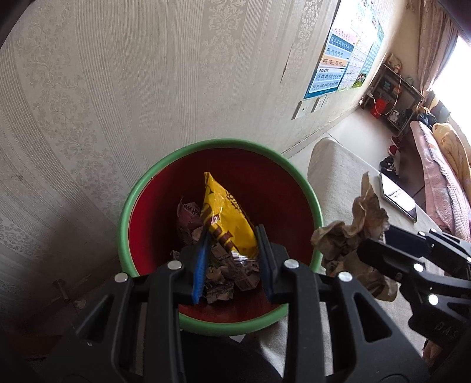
Input: Suppose a radar at the camera lens pinged once. Would the echo off the phone arrive after the echo off the yellow snack wrapper?
Output: Yes
Input: Reading the image from its left edge, does the phone come later than the yellow snack wrapper?
Output: Yes
Input: Moving from the yellow snack wrapper to the phone, does the horizontal pixel coordinate increase?
Output: Yes
Input: A robot reported the phone as the more distant object compared with the yellow snack wrapper. Was that report accurate?
Output: Yes
